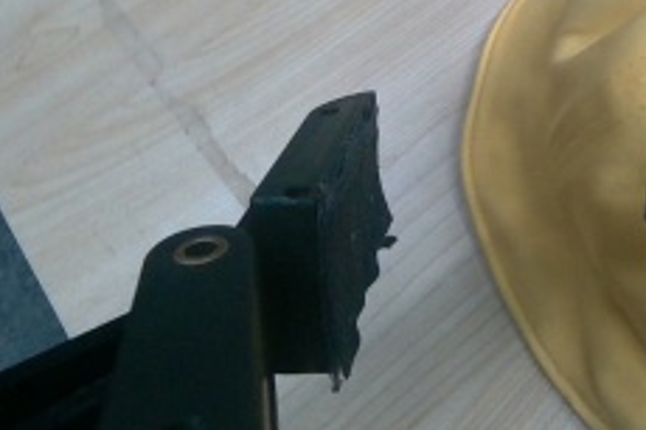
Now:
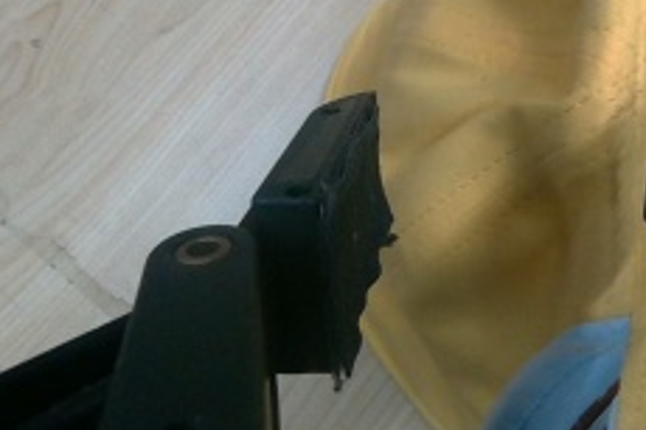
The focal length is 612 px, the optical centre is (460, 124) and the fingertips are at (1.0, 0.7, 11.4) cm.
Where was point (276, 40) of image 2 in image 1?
out of view
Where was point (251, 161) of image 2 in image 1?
[405, 75]
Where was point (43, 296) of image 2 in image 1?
[170, 156]
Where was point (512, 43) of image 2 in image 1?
out of view
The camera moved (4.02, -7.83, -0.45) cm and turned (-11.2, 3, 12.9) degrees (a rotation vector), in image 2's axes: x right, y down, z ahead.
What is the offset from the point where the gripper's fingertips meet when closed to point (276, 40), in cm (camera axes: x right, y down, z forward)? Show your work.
Same point in image 1: out of view, so can't triangulate
Depth by eye ≈ 26.5 cm
Right of the camera = (x − centre x) × depth / focal length = (276 − 460) × 26.5 / 612 = -8.0 cm
Down from the camera = (y − centre y) × depth / focal length = (40 − 124) × 26.5 / 612 = -3.6 cm
From the fingertips = (right, down, depth) − fingertips = (-8.0, -3.6, 26.5) − (1.0, 0.7, 11.4) = (-9.0, -4.3, 15.1) cm
If I closed now, would that point be between the fingertips? no
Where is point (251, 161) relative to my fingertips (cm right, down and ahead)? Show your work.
Same point in image 1: (405, 75)
Lens distortion: small
With the camera's turn undone = (405, 75) rotated by (11.2, -3, -12.9) degrees = (347, -31)
Parallax in y = -31 − 161 = -192 px
Pixels from centre = -31 − 124 = -155 px
Depth = (focal length × move down − pixels from centre × move ahead) / parallax = (612 × (-7.83) − (-155) × (-0.45)) / (-192) = (-4791.96 − 69.75) / (-192) = -4861.71 / (-192) = 25.3 cm
Right of the camera = (x − centre x) × depth / focal length = (251 − 460) × 25.3 / 612 = -8.6 cm
Down from the camera = (y − centre y) × depth / focal length = (161 − 124) × 25.3 / 612 = 1.5 cm
From the fingertips = (right, down, depth) − fingertips = (-8.6, 1.5, 25.3) − (1.0, 0.7, 11.4) = (-9.6, 0.8, 13.9) cm
If I closed now, would that point be between the fingertips? no
